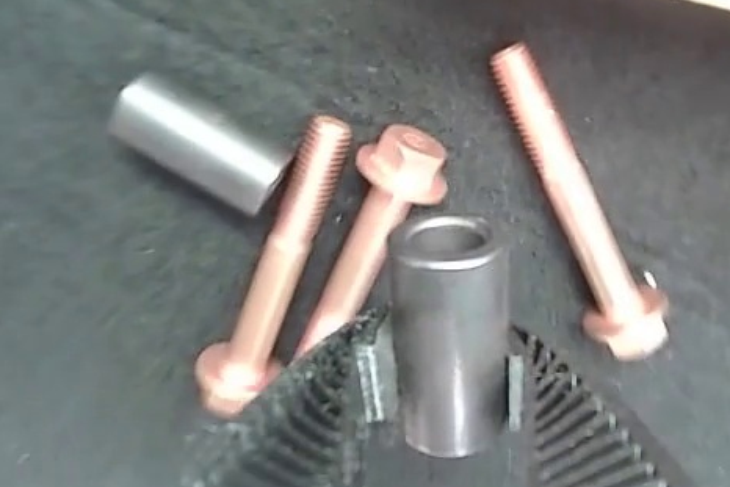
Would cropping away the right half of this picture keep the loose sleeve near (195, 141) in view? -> yes
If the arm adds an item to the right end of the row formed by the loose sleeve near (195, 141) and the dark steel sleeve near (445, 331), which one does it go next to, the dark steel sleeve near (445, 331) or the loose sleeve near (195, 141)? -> the dark steel sleeve
